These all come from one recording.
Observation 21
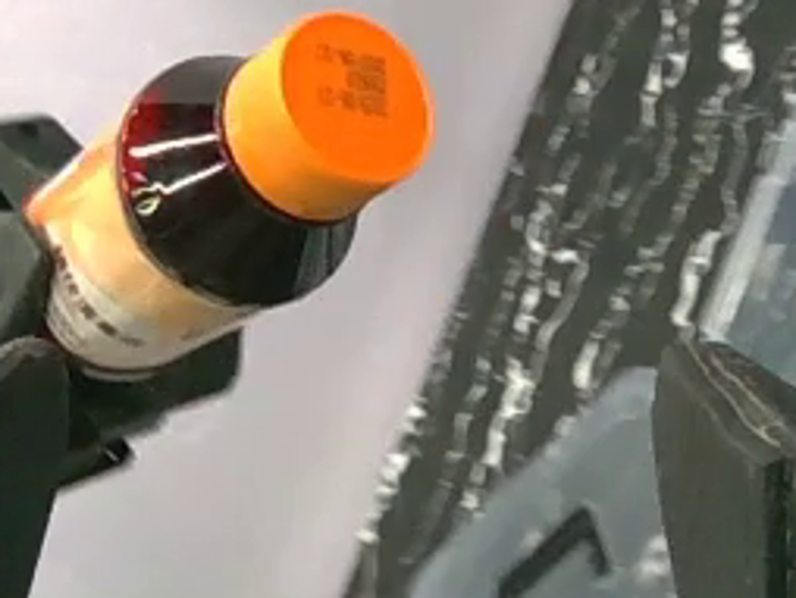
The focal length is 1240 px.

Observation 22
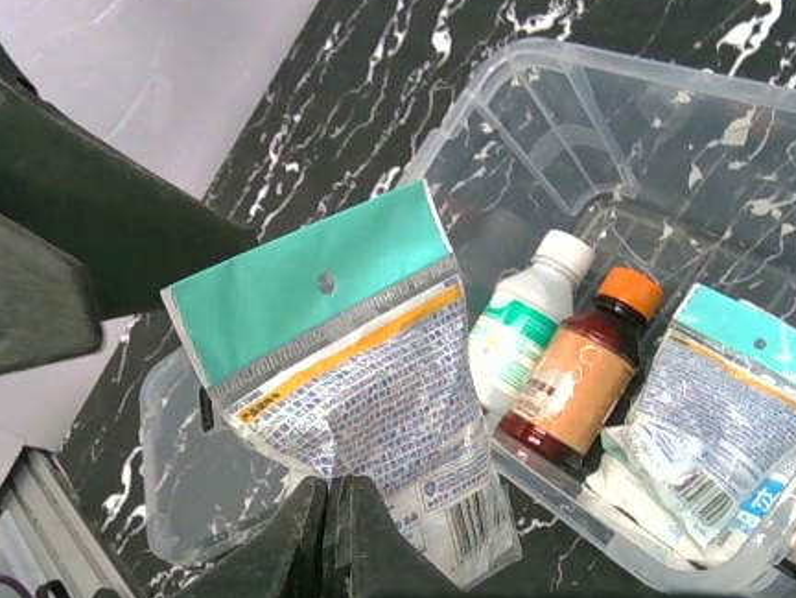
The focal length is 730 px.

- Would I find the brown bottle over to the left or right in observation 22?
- right
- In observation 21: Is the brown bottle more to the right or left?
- left
